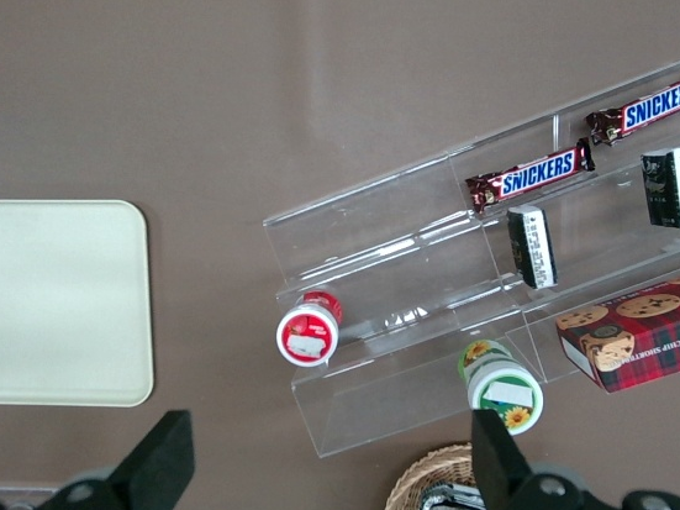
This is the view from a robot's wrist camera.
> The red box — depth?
353 millimetres
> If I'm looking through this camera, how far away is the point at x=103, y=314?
624 millimetres
